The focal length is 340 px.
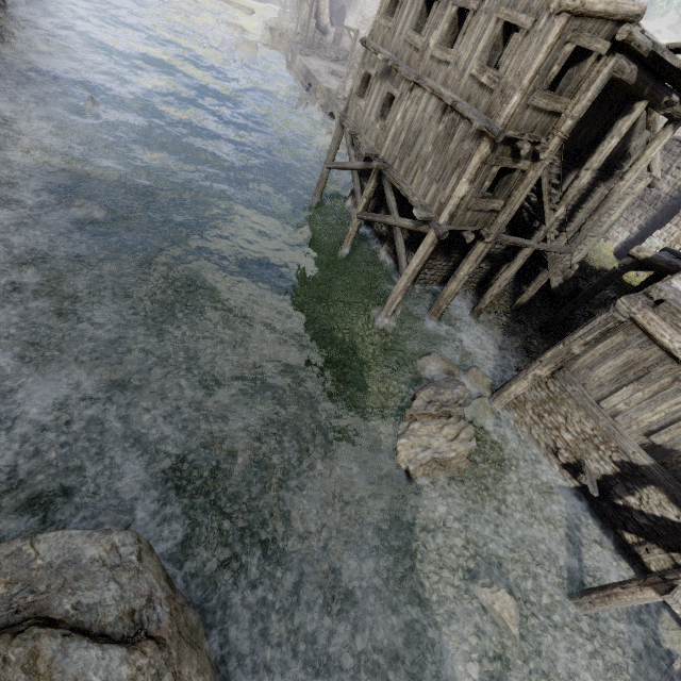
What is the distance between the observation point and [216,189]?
17.4 m

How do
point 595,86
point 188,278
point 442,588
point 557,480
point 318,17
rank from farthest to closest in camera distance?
1. point 318,17
2. point 188,278
3. point 557,480
4. point 595,86
5. point 442,588

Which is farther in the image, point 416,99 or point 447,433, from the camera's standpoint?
point 416,99

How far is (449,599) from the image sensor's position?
7.71 m

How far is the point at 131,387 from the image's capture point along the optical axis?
8852 mm

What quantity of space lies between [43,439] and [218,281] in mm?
7208

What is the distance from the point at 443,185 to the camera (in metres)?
10.7

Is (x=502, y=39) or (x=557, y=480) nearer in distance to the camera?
(x=502, y=39)

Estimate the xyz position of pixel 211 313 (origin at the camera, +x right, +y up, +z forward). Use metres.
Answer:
(-4.39, 0.92, 11.57)

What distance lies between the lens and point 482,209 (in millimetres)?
10867

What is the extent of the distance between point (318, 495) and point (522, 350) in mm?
10688

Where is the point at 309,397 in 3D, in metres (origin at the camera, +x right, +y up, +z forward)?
(-0.96, -1.74, 10.41)

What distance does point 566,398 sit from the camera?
33.0 feet

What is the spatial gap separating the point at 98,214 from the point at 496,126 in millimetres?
13640

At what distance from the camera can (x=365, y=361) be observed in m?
12.2

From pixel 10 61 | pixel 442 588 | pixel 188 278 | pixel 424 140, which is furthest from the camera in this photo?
pixel 10 61

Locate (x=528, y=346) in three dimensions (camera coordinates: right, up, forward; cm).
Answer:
(805, -25, 1459)

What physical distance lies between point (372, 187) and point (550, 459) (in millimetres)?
11898

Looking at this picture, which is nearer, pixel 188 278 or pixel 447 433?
pixel 447 433

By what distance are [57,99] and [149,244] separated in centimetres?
1305

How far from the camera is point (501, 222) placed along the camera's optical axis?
11414 mm

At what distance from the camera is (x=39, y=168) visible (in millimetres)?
13523

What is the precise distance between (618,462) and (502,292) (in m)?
9.92
